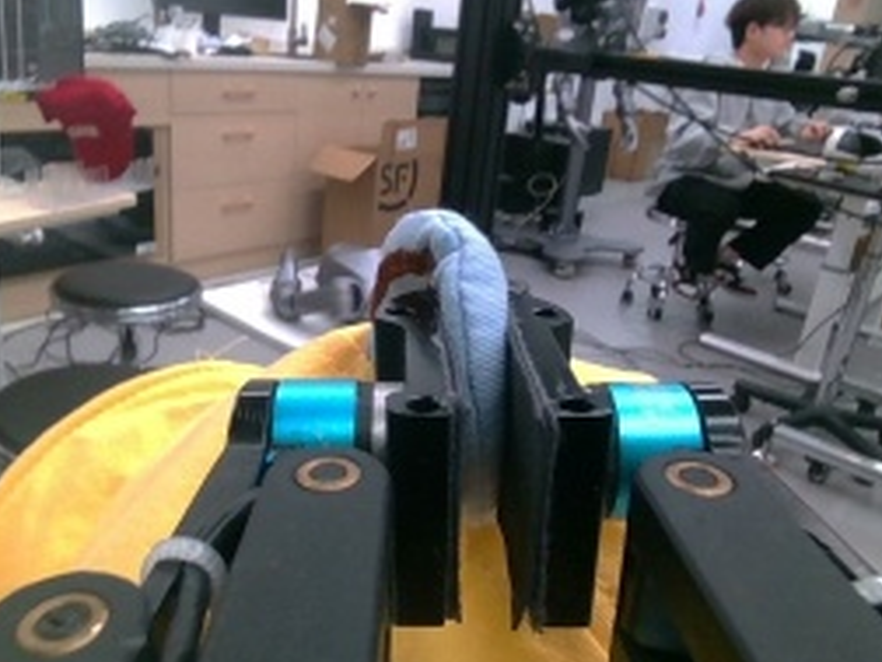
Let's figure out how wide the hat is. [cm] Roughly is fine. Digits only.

20

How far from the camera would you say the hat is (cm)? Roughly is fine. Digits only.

147

